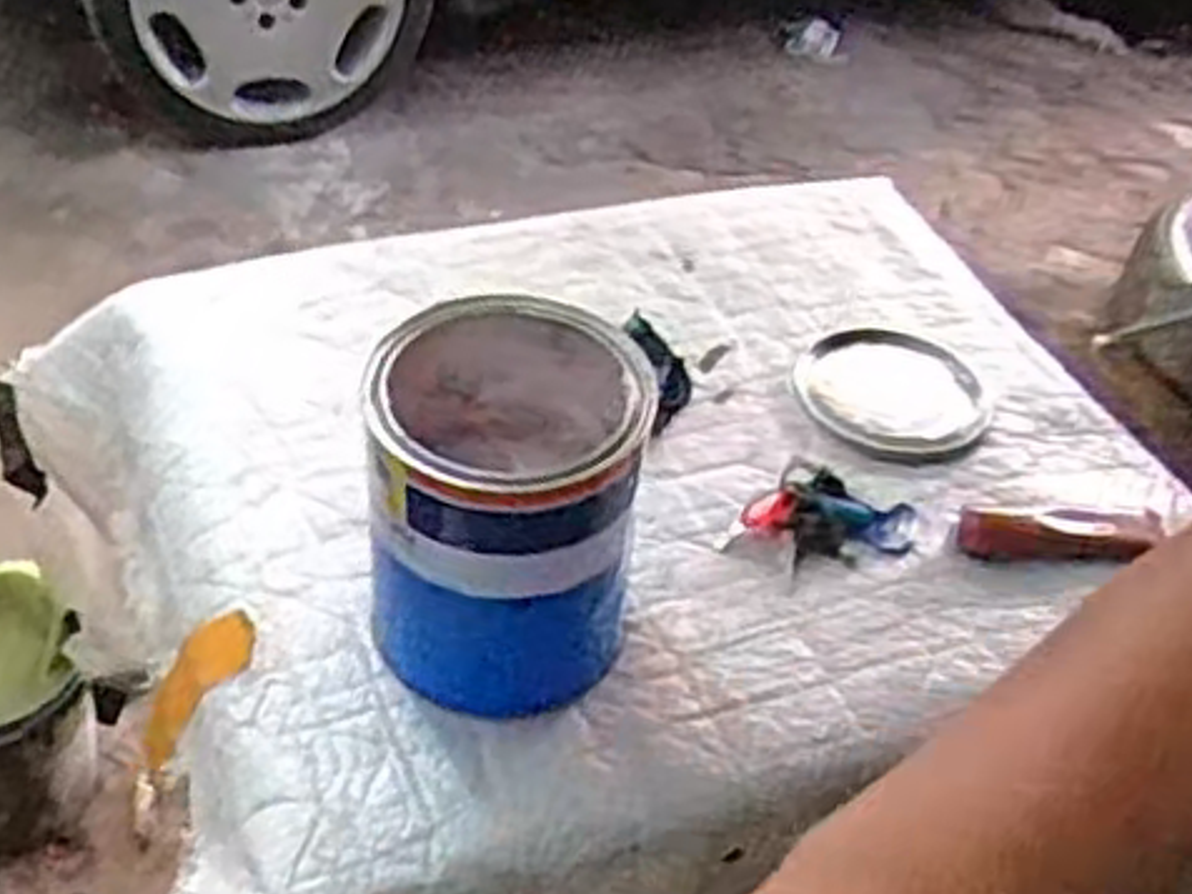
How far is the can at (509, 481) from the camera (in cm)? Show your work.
Opposite edges: (504, 293), (504, 722)
Actual span ≈ 26.1 cm
Span in the image = 722 - 293 = 429 px
Focal length ≈ 1480 px
Depth = focal length × actual span / span in the image = 1480 × 26.1 / 429 = 90.0 cm
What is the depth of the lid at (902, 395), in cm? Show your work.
Opposite edges: (794, 365), (988, 427)
Actual span ≈ 16.1 cm
Span in the image = √((988 - 794)² + (427 - 365)²) = 204 px
Depth = focal length × actual span / span in the image = 1480 × 16.1 / 204 = 116.8 cm
